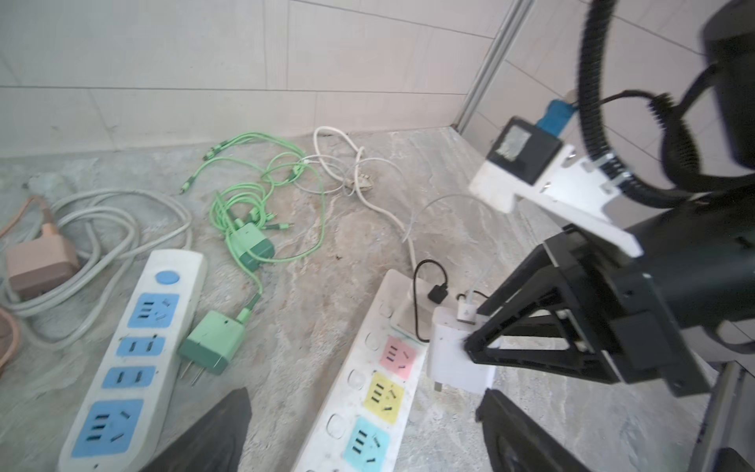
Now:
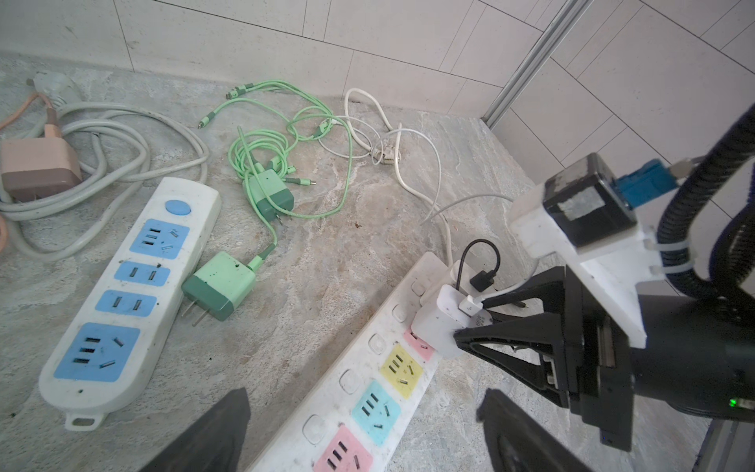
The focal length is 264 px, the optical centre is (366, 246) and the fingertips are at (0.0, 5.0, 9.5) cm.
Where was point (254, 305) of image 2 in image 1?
[247, 354]
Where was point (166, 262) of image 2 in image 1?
[161, 331]
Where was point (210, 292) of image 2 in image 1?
[203, 352]
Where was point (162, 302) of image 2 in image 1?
[161, 369]
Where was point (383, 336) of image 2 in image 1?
[360, 369]
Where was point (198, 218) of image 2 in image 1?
[186, 283]
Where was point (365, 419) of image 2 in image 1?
[357, 457]
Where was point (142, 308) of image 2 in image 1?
[144, 379]
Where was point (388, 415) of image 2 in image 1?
[378, 446]
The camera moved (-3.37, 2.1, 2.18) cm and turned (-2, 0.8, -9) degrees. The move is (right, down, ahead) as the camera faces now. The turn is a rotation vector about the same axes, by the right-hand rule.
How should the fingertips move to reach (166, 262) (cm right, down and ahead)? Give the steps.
In image 1: (161, 331)
Lens distortion: small, but non-square pixels can throw off triangulation
Estimated depth ≈ 21.6 cm
Right of the camera ≈ -16.3 cm
Down from the camera ≈ 1.1 cm
From the fingertips = (right, down, depth) − fingertips = (-16.3, 1.1, 21.6) − (0.0, 5.0, 9.5) = (-16.3, -3.9, 12.1) cm
Would the fingertips close on that exact spot? no
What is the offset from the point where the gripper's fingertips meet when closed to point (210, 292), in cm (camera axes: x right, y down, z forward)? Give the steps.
In image 1: (203, 352)
Lens distortion: small, but non-square pixels can throw off triangulation
Estimated depth ≈ 22.0 cm
Right of the camera ≈ -13.0 cm
Down from the camera ≈ 3.5 cm
From the fingertips = (right, down, depth) − fingertips = (-13.0, 3.5, 22.0) − (0.0, 5.0, 9.5) = (-13.0, -1.5, 12.5) cm
Would the fingertips close on that exact spot? no
